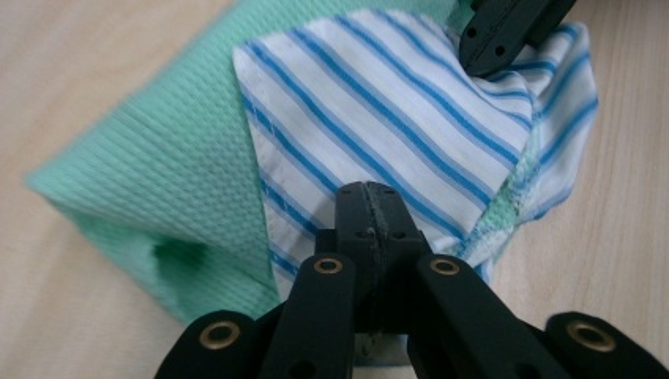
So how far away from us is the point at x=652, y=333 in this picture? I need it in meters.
0.115 meters
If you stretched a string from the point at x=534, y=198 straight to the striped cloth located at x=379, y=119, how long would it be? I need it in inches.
2.5 inches
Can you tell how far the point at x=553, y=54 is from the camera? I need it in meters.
0.123 meters
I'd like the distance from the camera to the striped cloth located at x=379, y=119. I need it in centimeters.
10.4 centimeters
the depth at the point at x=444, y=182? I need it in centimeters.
9.9 centimeters
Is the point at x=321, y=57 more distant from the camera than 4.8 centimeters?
yes
